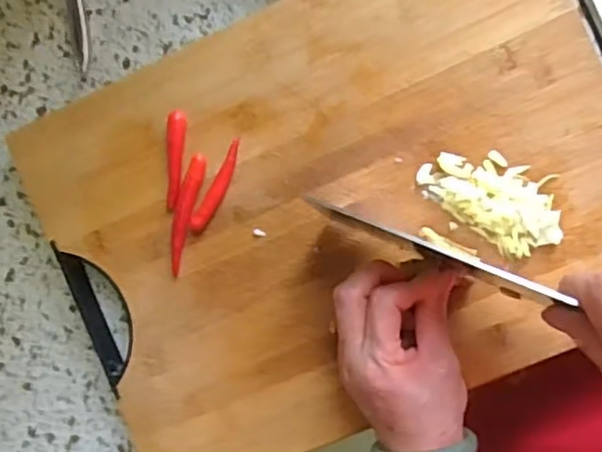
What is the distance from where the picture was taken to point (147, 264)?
46.6 centimetres

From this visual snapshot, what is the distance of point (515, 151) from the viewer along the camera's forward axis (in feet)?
1.368

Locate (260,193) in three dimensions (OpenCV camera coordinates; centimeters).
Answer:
(-2.8, -2.2, 44.7)

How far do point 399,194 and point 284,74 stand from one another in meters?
0.114

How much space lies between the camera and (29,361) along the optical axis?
0.516 meters

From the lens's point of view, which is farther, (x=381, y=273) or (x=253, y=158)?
(x=253, y=158)

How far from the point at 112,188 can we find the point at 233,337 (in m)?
0.137

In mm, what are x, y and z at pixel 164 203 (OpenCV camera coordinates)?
(-97, -16, 465)

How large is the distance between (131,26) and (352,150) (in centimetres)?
19.3

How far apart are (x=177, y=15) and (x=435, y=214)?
0.778ft

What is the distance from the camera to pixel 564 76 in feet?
1.340

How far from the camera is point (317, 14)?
433 mm

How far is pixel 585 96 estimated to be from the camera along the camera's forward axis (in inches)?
16.08

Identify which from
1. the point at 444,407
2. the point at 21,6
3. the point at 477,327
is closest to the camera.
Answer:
the point at 444,407

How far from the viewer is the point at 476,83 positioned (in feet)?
1.374

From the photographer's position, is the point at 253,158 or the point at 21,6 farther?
the point at 21,6

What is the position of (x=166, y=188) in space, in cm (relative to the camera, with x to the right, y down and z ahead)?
(-9.4, -2.7, 46.0)

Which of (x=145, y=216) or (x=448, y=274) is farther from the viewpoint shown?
(x=145, y=216)

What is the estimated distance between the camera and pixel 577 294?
0.318 m

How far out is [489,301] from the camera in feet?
1.400

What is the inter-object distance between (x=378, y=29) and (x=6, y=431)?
416mm

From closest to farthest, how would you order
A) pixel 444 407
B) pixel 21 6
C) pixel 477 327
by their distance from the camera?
pixel 444 407 → pixel 477 327 → pixel 21 6

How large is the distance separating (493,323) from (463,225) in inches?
2.67
